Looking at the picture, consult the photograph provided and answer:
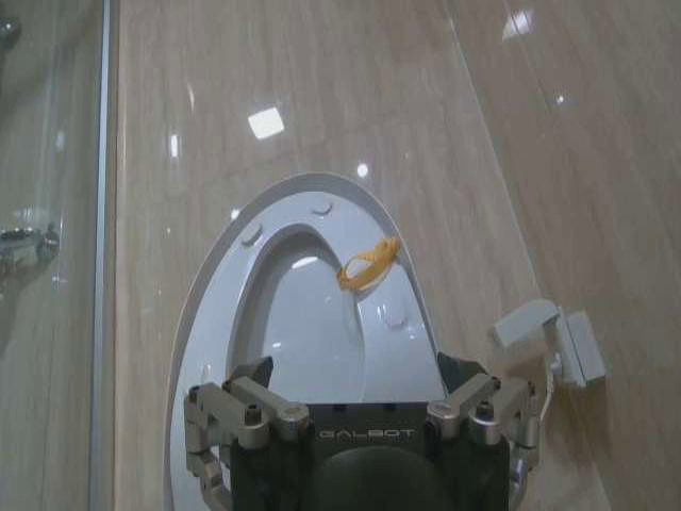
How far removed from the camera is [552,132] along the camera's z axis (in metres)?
0.672

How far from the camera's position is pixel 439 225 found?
3.008 ft

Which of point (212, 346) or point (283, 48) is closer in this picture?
point (212, 346)

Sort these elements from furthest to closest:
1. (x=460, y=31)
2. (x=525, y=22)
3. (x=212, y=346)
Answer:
1. (x=460, y=31)
2. (x=525, y=22)
3. (x=212, y=346)

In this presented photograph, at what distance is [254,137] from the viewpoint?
1.029m

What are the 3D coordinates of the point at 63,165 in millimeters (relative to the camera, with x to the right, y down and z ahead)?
(-843, -211, 1024)

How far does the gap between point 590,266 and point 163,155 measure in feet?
3.711

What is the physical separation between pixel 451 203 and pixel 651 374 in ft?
1.633

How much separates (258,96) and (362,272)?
76.4 centimetres

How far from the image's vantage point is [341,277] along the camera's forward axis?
49.1 centimetres

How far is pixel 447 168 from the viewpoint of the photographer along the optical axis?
95.5 cm

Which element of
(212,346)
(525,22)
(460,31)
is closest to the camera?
(212,346)

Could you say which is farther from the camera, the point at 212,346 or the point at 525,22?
the point at 525,22

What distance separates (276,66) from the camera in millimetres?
1090

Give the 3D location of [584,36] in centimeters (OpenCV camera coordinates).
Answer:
(38.3, -26.5, 54.4)

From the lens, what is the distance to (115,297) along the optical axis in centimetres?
97.2

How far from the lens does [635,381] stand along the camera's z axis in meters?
0.573

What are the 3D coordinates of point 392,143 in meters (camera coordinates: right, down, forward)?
(0.138, -0.250, 0.989)

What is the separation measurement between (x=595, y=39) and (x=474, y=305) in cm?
46.3

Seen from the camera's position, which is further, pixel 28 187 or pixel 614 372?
pixel 28 187

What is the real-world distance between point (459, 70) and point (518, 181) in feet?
1.065

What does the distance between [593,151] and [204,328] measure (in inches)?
26.26

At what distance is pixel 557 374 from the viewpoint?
26.45 inches
